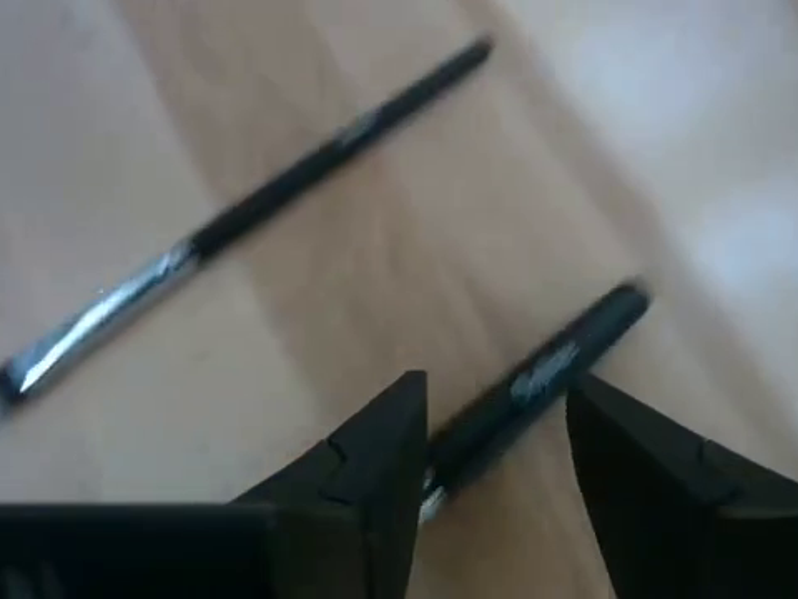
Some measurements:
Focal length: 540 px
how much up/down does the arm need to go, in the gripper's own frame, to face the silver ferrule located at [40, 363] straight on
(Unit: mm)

You need 5 mm up.

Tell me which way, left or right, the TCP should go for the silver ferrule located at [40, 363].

Should be left.

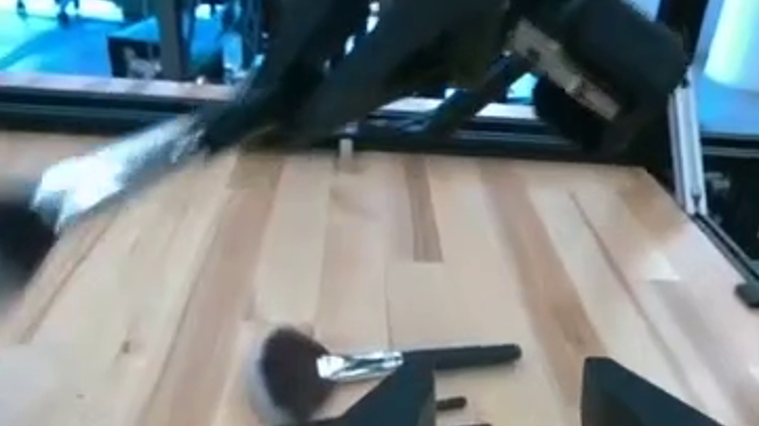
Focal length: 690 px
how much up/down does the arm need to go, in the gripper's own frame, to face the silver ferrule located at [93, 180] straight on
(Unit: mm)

You need 16 mm up.

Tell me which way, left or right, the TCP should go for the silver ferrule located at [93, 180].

Should be left.

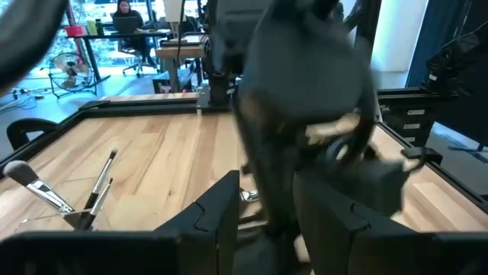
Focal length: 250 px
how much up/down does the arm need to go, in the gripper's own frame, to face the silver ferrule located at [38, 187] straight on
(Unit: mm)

You need 74 mm down.

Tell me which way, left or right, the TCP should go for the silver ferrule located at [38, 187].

Should be left.

